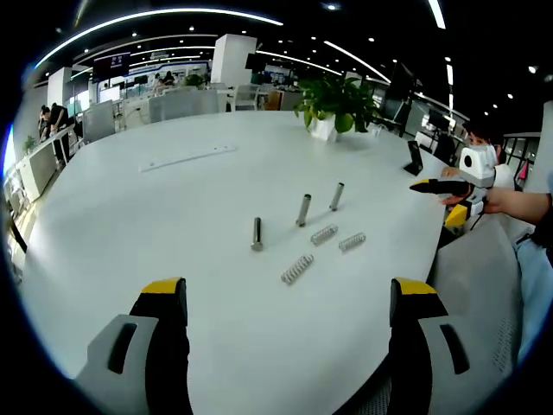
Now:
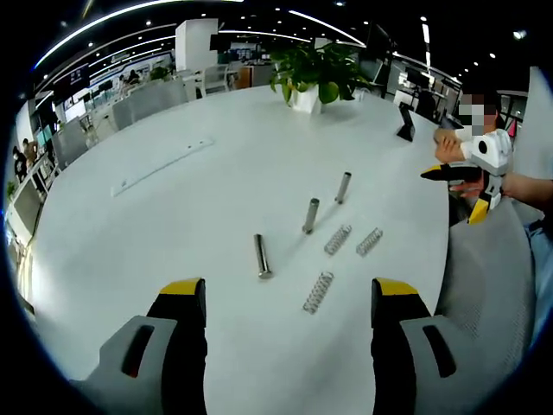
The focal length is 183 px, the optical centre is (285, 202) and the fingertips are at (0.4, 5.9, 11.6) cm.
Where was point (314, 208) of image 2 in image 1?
[307, 202]
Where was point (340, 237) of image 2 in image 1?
[327, 233]
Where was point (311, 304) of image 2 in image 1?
[289, 277]
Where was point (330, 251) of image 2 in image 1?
[315, 241]
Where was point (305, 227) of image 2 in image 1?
[298, 221]
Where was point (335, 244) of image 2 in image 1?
[321, 237]
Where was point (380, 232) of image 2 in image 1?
[364, 236]
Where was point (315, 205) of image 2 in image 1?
[308, 199]
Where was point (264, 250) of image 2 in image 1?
[261, 229]
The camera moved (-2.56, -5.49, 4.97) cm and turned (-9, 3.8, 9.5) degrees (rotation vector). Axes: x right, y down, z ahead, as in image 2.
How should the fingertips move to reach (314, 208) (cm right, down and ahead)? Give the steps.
In image 1: (307, 202)
Lens distortion: small
Corrected for the turn = (307, 202) rotated by (9, -3.8, -9.5) degrees = (292, 171)
Parallax in y = 171 − 208 = -37 px
Pixels from centre = 171 − 202 = -31 px
Depth = (focal length × move down − pixels from centre × move ahead) ÷ parallax = (183 × (-5.49) − (-31) × 4.97) ÷ (-37) = (-1004.67 − (-154.07)) ÷ (-37) = -850.6 ÷ (-37) = 23.0 cm
Right of the camera ≈ 3.8 cm
Down from the camera ≈ 0.8 cm
From the fingertips = (right, down, depth) − fingertips = (3.8, 0.8, 23.0) − (0.4, 5.9, 11.6) = (3.4, -5.1, 11.4) cm
Between the fingers? no
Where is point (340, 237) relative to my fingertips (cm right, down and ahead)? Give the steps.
In image 1: (327, 233)
Lens distortion: small
Corrected for the turn = (327, 233) rotated by (9, -3.8, -9.5) degrees = (316, 198)
Parallax in y = 198 − 237 = -39 px
Pixels from centre = 198 − 202 = -4 px
Depth = (focal length × move down − pixels from centre × move ahead) ÷ parallax = (183 × (-5.49) − (-4) × 4.97) ÷ (-39) = (-1004.67 − (-19.88)) ÷ (-39) = -984.79 ÷ (-39) = 25.3 cm
Right of the camera ≈ 8.1 cm
Down from the camera ≈ 5.0 cm
From the fingertips = (right, down, depth) − fingertips = (8.1, 5.0, 25.3) − (0.4, 5.9, 11.6) = (7.7, -0.9, 13.7) cm
Between the fingers? no
